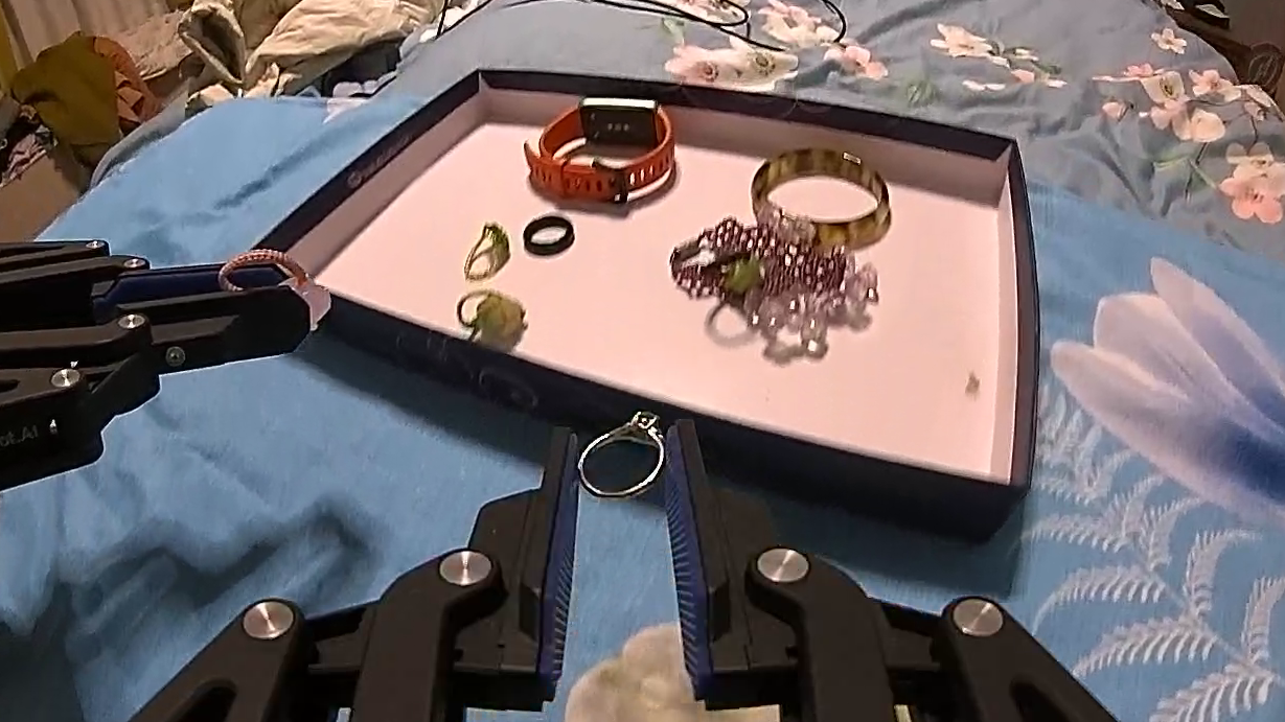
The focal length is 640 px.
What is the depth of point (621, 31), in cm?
59.0
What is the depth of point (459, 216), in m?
0.302
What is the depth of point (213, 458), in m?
0.206
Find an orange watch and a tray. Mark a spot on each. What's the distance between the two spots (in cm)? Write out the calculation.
Orange watch: at (588, 124), depth ~ 32.6 cm
Tray: at (907, 422), depth ~ 18.9 cm
Difference in the image plane ~ 16.8 cm
Depth difference = 32.6 - 18.9 = 13.7 cm
Straight-line distance = sqrt(difference in the image plane**2 + depth difference**2) = sqrt(16.8**2 + 13.7**2) = 21.7 cm
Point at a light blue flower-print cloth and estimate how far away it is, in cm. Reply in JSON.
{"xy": [314, 473], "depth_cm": 19.9}
